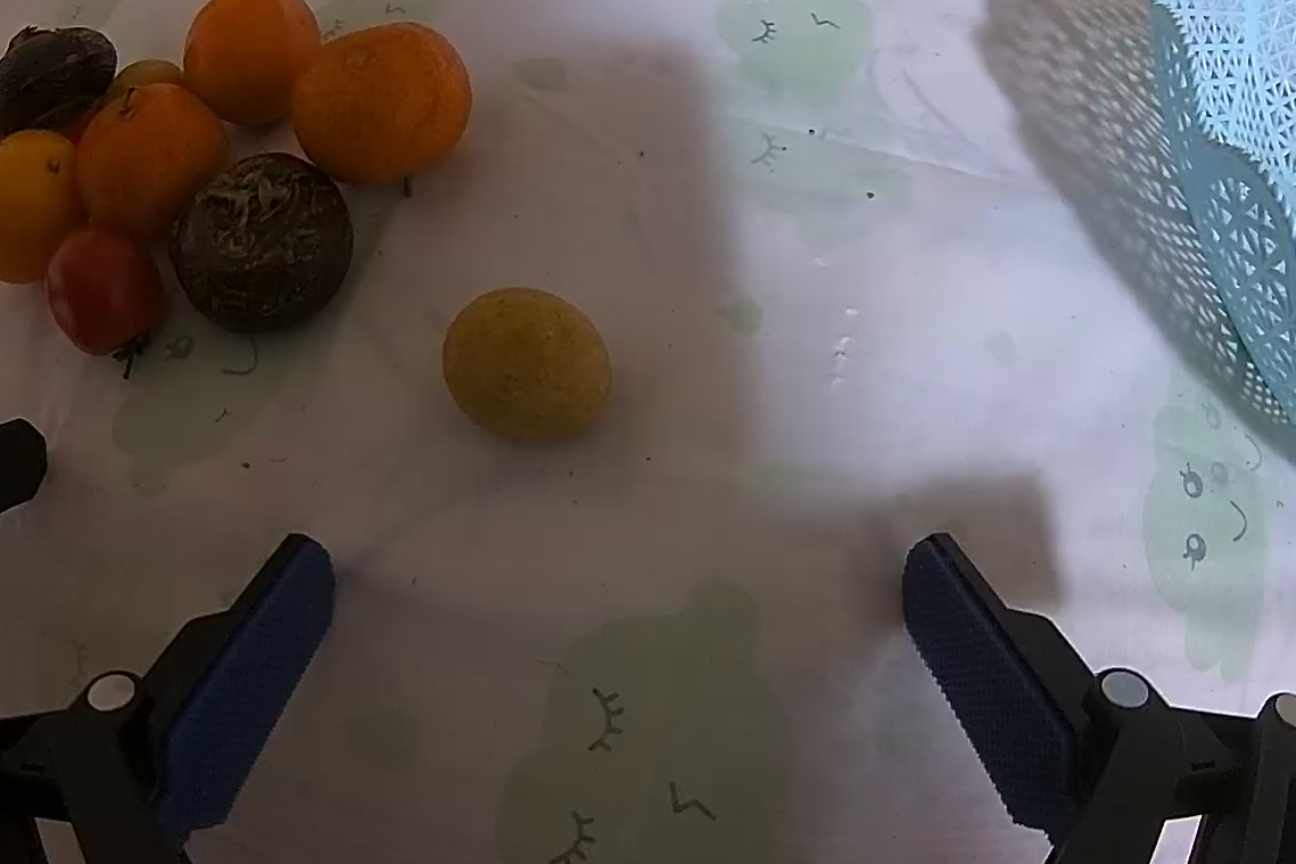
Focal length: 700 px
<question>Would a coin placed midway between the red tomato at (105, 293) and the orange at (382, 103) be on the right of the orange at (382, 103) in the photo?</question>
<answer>no</answer>
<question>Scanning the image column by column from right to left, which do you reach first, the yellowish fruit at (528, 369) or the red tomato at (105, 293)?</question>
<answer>the yellowish fruit</answer>
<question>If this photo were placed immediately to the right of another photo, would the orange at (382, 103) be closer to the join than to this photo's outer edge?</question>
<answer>yes</answer>
